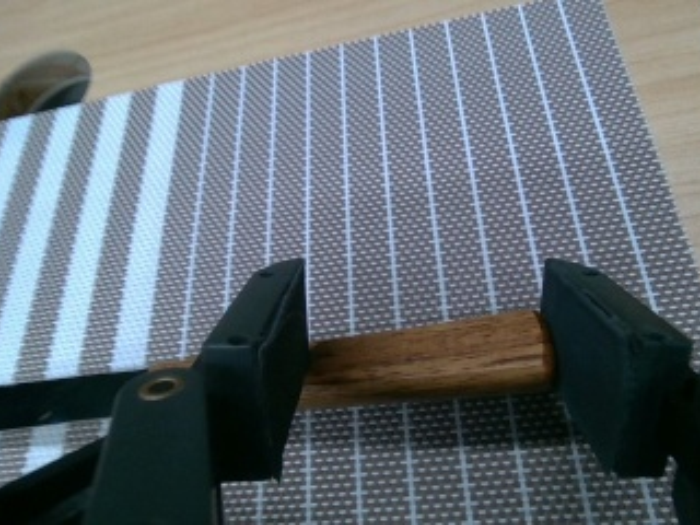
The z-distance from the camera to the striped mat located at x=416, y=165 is 14.7 centimetres.
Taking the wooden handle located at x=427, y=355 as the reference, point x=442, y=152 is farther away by 5.5 centimetres.
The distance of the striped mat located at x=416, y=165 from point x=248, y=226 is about 5.7 centimetres.
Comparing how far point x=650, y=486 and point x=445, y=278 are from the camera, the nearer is point x=650, y=486.
